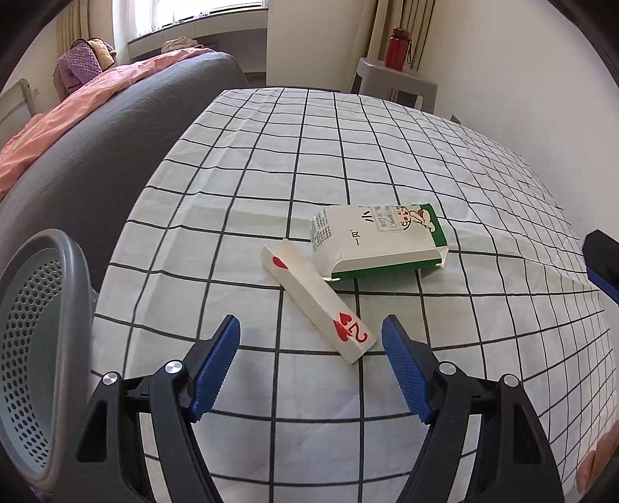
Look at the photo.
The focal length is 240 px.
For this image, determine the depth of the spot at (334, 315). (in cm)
about 12.3 centimeters

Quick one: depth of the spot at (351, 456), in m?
about 0.094 meters

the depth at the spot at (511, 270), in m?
about 0.167 meters

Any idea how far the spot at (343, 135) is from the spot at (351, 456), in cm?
about 31.0 centimeters

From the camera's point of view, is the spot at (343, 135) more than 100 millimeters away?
yes

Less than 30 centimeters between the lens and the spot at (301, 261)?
yes

